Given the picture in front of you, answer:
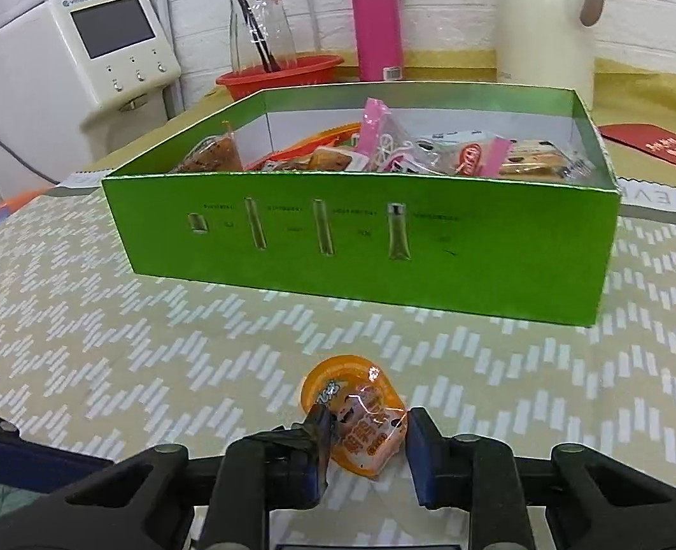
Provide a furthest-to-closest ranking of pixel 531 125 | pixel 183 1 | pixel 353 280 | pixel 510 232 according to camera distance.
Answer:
pixel 183 1, pixel 531 125, pixel 353 280, pixel 510 232

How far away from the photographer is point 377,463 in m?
0.141

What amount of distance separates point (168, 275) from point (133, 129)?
0.622m

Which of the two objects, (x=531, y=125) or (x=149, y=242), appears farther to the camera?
(x=531, y=125)

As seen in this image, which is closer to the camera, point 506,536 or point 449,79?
point 506,536

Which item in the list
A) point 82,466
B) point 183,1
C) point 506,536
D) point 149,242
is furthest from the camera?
point 183,1

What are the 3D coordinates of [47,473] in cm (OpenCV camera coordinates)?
(-10.5, 6.8, 13.6)

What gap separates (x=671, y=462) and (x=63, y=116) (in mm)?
866

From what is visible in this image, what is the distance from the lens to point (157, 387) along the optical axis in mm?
207

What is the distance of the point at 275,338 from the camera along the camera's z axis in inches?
8.86

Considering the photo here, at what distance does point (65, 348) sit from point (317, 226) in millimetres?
164

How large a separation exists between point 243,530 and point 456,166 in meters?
0.182

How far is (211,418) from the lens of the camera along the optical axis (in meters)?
0.187

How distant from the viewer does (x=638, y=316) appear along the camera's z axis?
0.654 feet

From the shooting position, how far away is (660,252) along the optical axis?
9.53 inches

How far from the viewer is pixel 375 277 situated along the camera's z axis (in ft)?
0.747

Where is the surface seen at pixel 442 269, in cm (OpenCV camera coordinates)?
(4.7, -0.3, 21.1)

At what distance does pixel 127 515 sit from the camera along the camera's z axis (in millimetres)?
61

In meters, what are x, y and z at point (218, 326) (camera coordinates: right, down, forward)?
(-0.061, 0.026, 0.238)

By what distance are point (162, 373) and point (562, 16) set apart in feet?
1.803

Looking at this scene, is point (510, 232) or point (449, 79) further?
point (449, 79)

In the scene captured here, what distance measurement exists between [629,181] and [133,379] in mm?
377

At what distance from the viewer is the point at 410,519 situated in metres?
0.138
